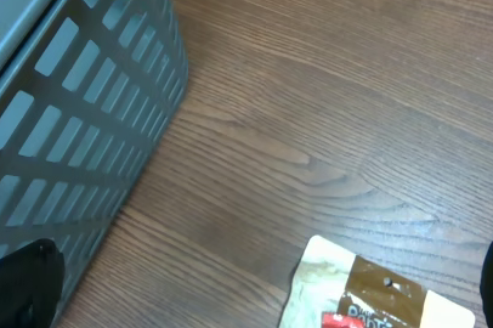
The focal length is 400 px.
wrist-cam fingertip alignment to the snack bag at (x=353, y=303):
7.5 cm right / 21.8 cm down
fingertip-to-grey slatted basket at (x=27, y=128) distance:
13.7 cm
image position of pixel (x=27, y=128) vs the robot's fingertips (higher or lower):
higher
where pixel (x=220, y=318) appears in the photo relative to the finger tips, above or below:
below
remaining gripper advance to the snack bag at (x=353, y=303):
16.8 cm
